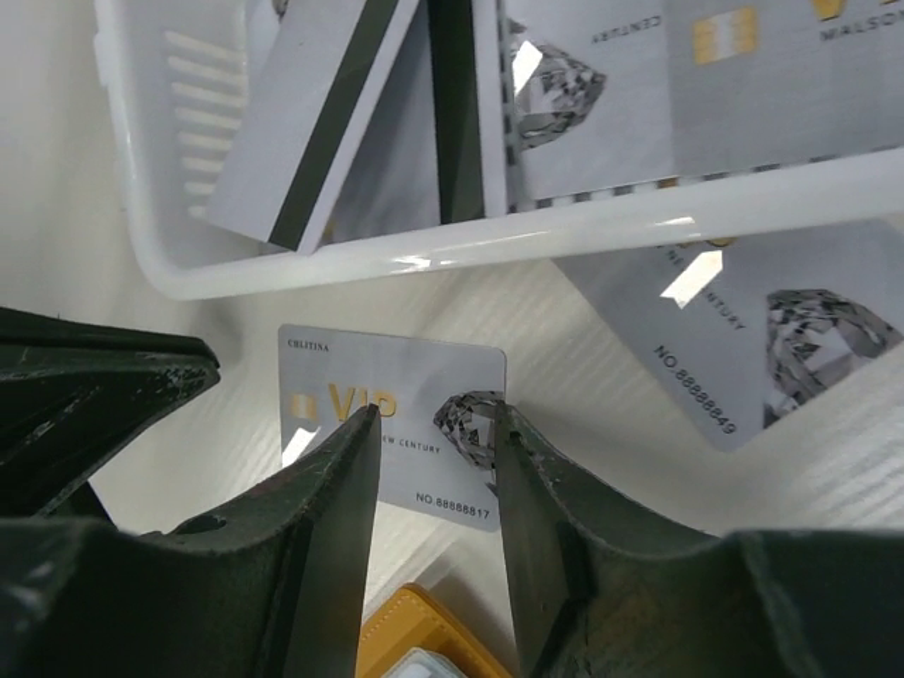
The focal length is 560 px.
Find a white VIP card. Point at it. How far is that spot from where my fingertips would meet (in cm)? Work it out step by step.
Where the fingertips would meet: at (438, 419), depth ≈ 14.9 cm
White VIP card: at (438, 391), depth ≈ 16.1 cm
Forward = object depth − fingertip depth = 16.1 − 14.9 = 1.2 cm
Right of the fingertips ≈ 0.0 cm
Down from the fingertips ≈ -0.6 cm
Distance = √(forward² + right² + down²) = √(1.2² + 0.0² + (-0.6)²) = 1.3 cm
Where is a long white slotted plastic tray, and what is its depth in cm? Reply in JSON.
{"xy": [171, 55], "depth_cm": 16.1}
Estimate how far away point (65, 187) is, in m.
0.246
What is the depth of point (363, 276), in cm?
11.7
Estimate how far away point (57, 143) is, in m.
0.244
